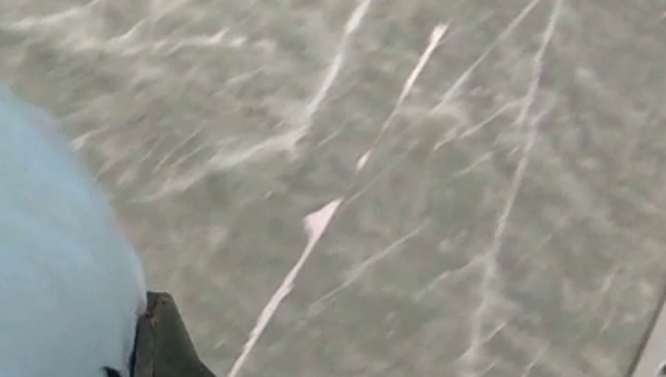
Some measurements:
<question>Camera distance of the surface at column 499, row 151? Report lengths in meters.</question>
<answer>0.416 m</answer>
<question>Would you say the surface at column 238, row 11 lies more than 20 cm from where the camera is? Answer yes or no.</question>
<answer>Yes</answer>
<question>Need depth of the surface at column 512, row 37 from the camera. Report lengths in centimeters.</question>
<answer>43.5 cm</answer>
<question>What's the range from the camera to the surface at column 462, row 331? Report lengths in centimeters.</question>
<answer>38.3 cm</answer>
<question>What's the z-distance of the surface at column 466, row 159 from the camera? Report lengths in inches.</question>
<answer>16.0 in</answer>
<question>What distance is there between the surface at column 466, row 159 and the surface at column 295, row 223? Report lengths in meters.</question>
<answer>0.098 m</answer>
